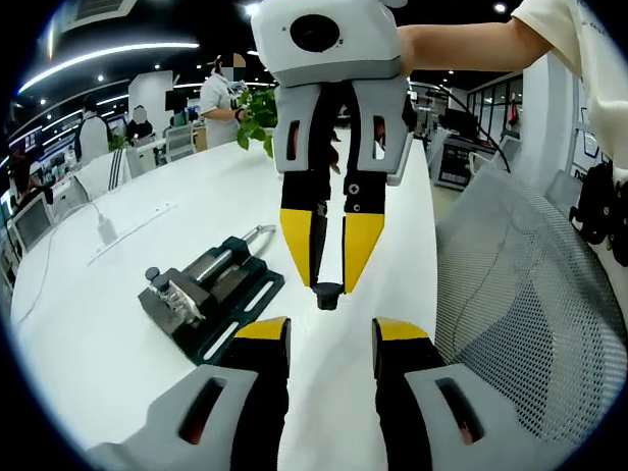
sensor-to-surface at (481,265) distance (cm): 21
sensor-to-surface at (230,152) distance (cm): 99
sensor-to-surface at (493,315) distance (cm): 16
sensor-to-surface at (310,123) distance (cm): 12
